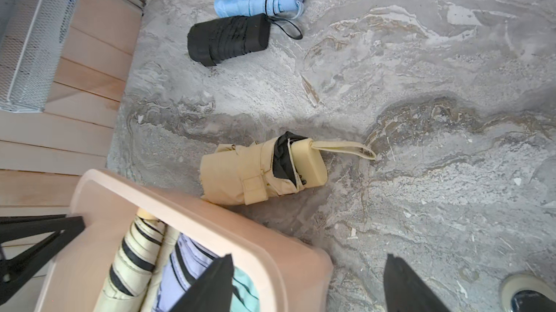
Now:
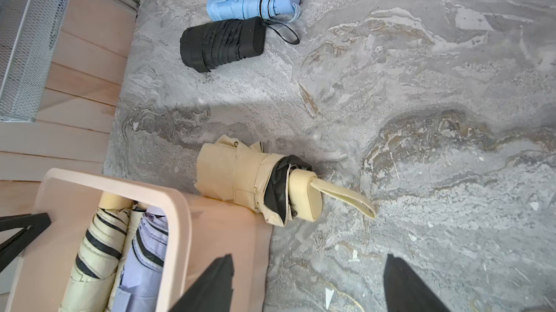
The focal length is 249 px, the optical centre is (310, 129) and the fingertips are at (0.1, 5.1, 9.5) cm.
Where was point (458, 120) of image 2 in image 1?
[449, 106]
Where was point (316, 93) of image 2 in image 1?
[318, 84]
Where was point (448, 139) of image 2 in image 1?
[440, 124]
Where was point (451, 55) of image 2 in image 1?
[443, 47]
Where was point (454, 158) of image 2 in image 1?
[446, 140]
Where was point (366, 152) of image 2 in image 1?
[364, 137]
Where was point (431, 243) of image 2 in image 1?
[424, 219]
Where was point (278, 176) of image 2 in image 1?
[280, 151]
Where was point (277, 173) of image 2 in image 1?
[279, 149]
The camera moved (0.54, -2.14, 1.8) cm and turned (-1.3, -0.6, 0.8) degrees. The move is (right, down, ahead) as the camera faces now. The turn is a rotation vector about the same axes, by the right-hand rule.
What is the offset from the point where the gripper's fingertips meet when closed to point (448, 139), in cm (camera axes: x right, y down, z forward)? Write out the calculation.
In image 1: (440, 124)
Lens distortion: small
Without the rotation = (440, 124) rotated by (1.3, 0.6, -0.8) degrees = (443, 116)
Disparity in y = 116 - 139 = -23 px
Pixels from centre = 116 - 129 = -13 px
Depth = (focal length * move down - pixels from centre * move ahead) / disparity = (249 * (-2.14) - (-13) * 1.8) / (-23) = (-532.86 - (-23.4)) / (-23) = -509.46 / (-23) = 22.2 cm
Right of the camera = (x - centre x) * depth / focal length = (448 - 310) * 22.2 / 249 = 12.3 cm
Down from the camera = (y - centre y) * depth / focal length = (139 - 129) * 22.2 / 249 = 0.9 cm
From the fingertips = (right, down, depth) - fingertips = (12.3, 0.9, 22.2) - (0.1, 5.1, 9.5) = (12.2, -4.2, 12.7) cm
Between the fingers? no
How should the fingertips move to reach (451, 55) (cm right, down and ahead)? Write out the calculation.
In image 1: (443, 47)
Lens distortion: small, but non-square pixels can throw off triangulation
Estimated depth ~ 24.5 cm
Right of the camera ~ 14.0 cm
Down from the camera ~ -6.8 cm
From the fingertips = (right, down, depth) - fingertips = (14.0, -6.8, 24.5) - (0.1, 5.1, 9.5) = (13.9, -11.9, 15.0) cm
Between the fingers? no
